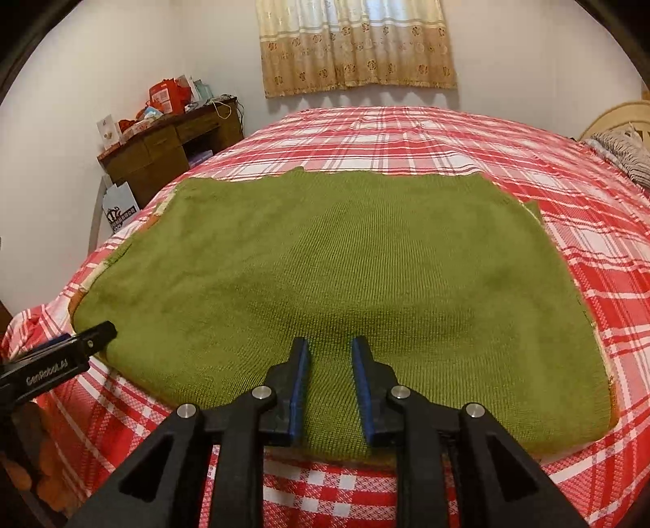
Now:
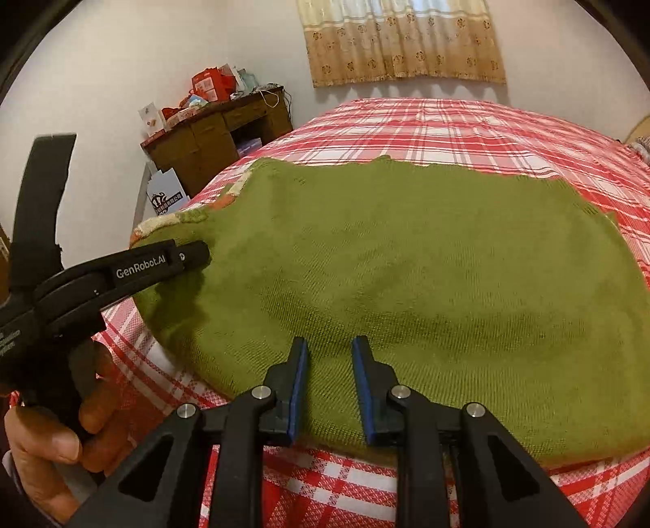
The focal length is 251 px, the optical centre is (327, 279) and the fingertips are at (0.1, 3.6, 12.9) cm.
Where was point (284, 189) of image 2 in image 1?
[198, 206]
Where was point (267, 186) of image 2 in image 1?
[183, 206]
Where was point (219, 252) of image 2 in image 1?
[148, 269]
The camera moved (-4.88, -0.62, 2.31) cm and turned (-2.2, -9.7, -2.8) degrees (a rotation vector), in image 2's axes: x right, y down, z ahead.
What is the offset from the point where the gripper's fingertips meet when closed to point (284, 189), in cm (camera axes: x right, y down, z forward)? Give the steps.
Match in image 1: (198, 206)
Lens distortion: too large to triangulate
Estimated depth ≈ 23.4 cm
Right of the camera ≈ -4.3 cm
Down from the camera ≈ -8.9 cm
From the fingertips = (right, down, depth) − fingertips = (-4.3, -8.9, 23.4) − (0.1, 3.6, 12.9) = (-4.4, -12.5, 10.5) cm
If I closed now, would that point be between the fingertips? no
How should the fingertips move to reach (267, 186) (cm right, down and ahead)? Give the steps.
Match in image 1: (183, 206)
Lens distortion: too large to triangulate
Estimated depth ≈ 23.7 cm
Right of the camera ≈ -6.1 cm
Down from the camera ≈ -9.4 cm
From the fingertips = (right, down, depth) − fingertips = (-6.1, -9.4, 23.7) − (0.1, 3.6, 12.9) = (-6.2, -13.0, 10.8) cm
If I closed now, would that point be between the fingertips? no
